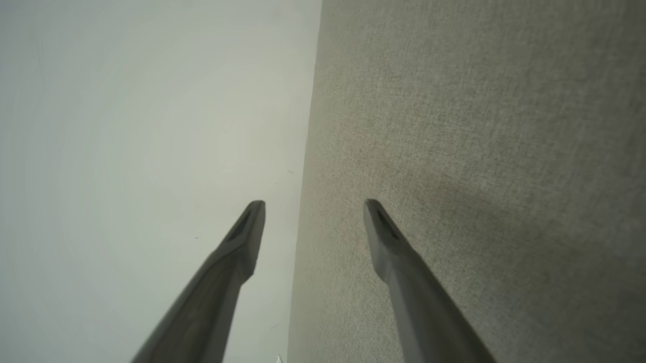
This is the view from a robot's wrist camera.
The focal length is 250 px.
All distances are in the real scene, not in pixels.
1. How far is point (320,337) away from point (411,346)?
Estimated: 0.268 m.
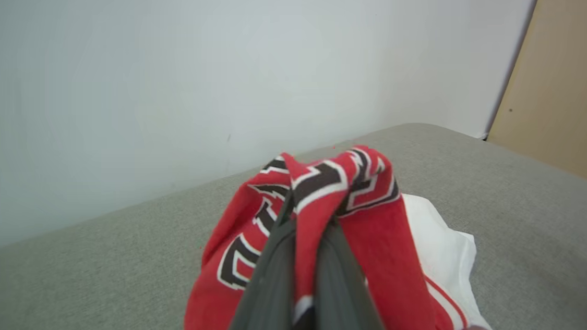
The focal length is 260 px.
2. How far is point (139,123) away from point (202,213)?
Estimated: 0.207 m.
